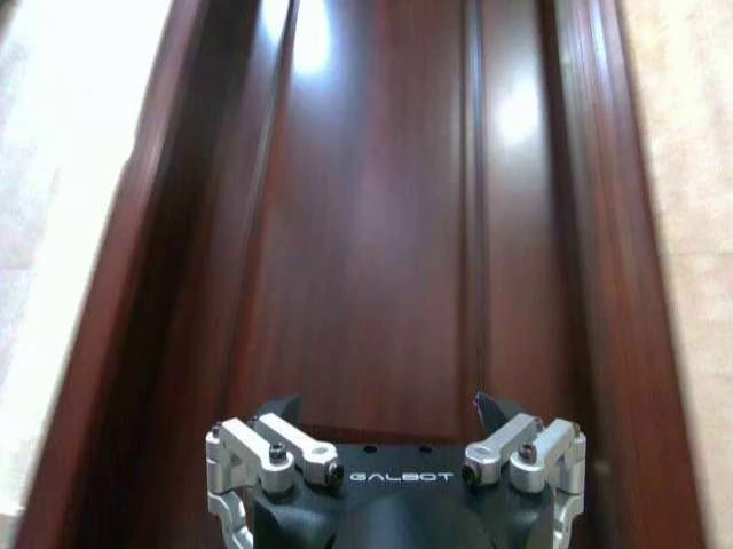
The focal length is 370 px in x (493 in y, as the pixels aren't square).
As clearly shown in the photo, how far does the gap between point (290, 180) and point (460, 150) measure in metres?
0.151

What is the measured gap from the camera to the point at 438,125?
1.100 ft

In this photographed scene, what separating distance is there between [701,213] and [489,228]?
14.8 cm

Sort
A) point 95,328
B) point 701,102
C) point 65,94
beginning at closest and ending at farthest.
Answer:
point 95,328, point 701,102, point 65,94

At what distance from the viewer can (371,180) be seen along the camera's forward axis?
32.5 centimetres

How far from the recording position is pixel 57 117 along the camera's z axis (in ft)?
1.250

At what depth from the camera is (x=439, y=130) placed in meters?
0.333

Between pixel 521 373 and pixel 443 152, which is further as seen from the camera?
pixel 443 152

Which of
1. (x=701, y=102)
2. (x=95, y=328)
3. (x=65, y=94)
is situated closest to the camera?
(x=95, y=328)

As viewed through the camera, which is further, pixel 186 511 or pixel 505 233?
pixel 505 233

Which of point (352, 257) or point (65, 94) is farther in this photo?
point (65, 94)

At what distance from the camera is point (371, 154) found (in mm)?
332

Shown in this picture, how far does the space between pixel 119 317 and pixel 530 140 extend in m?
0.329

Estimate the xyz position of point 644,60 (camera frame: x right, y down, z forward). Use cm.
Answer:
(23.3, -14.1, 31.6)

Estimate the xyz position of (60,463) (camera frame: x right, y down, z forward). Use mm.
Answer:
(-187, 83, 222)

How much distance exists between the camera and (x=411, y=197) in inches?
12.48

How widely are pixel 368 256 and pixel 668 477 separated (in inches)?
8.44

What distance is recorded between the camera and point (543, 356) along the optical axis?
10.40 inches

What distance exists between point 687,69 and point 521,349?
230mm

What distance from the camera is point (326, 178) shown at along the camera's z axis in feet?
1.074

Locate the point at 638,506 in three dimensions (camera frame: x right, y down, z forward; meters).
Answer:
(0.141, 0.089, 0.196)

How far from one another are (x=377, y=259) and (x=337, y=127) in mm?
106

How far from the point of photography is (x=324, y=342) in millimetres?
285
